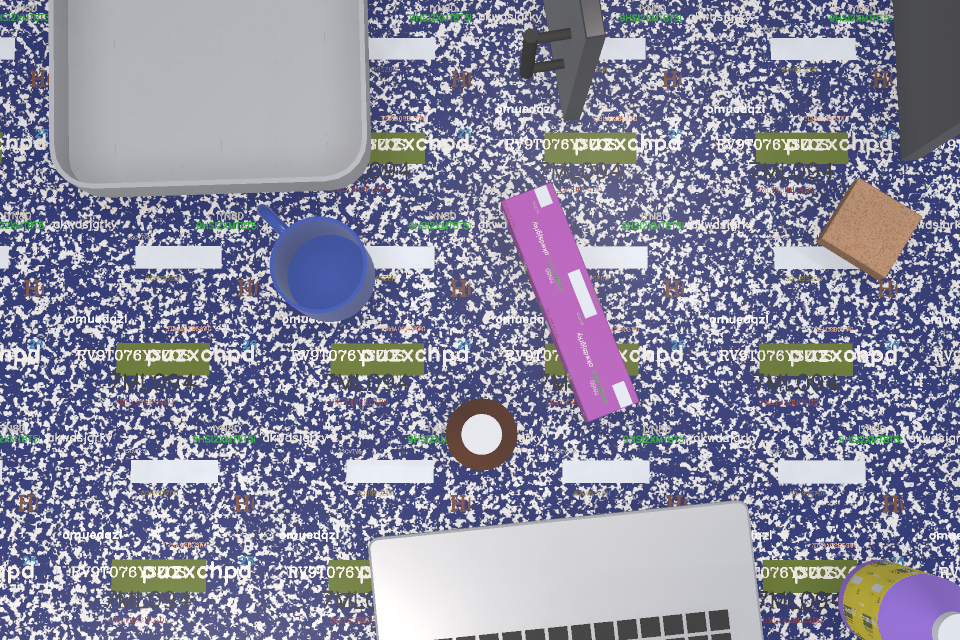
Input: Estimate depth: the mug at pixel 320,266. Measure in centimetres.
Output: About 114.1 centimeters
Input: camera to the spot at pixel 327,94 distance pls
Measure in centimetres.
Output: About 115.4 centimeters
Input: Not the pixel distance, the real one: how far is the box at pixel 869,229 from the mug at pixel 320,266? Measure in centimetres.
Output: About 46.2 centimeters
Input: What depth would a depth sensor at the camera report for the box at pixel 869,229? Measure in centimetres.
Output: About 112.5 centimeters
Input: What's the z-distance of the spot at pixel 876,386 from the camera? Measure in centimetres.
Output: About 113.6 centimeters
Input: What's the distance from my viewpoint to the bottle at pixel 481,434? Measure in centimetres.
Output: About 99.6 centimeters
